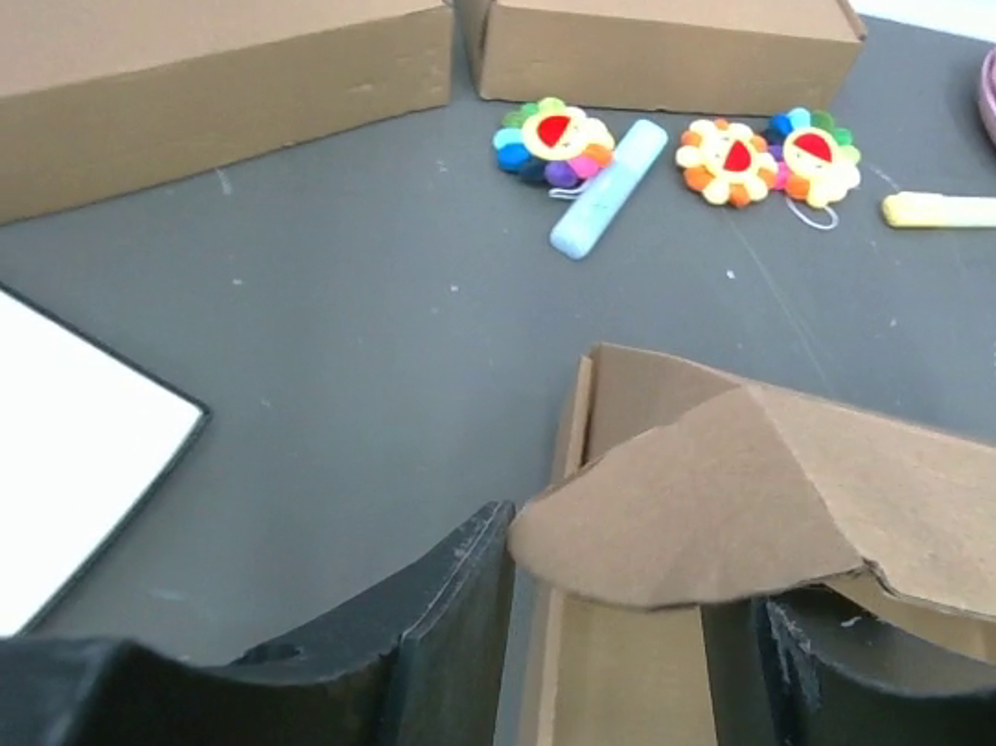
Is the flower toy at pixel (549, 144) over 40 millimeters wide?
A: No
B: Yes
B
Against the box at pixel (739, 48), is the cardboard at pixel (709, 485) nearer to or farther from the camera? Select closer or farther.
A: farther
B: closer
B
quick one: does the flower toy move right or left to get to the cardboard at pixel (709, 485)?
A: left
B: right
B
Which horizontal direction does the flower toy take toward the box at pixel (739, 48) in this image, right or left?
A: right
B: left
A
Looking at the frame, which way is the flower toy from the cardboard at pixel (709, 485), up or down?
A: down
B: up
B
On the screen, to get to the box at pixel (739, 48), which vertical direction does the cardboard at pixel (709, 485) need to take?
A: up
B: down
A
